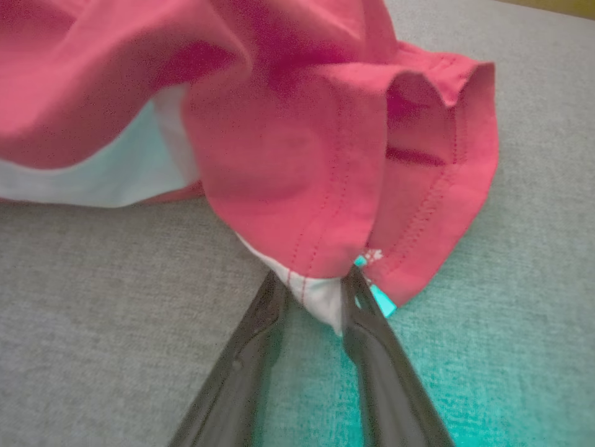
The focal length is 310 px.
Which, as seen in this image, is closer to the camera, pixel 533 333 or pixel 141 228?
pixel 533 333

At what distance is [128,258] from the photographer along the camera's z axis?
0.10 m

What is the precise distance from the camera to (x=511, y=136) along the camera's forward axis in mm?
140

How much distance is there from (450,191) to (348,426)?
8.2 cm

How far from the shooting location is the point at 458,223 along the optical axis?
0.10m

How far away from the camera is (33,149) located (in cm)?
8.2

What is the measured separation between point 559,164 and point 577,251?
1.79 inches

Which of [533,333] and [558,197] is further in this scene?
[558,197]

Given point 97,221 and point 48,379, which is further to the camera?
point 97,221

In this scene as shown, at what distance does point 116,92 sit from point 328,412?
0.331 ft

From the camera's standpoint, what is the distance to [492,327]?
0.09m

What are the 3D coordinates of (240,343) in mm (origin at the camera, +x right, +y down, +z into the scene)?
(-13, 28, 69)

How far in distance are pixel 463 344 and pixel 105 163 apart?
12.1 cm

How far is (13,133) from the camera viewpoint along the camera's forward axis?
3.09 inches

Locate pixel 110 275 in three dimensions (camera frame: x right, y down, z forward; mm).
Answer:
(-62, 17, 102)

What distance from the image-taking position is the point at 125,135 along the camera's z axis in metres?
0.09

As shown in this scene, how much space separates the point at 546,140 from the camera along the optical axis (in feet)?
0.46

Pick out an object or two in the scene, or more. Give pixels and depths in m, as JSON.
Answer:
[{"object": "shorts", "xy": [285, 156], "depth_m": 0.095}]
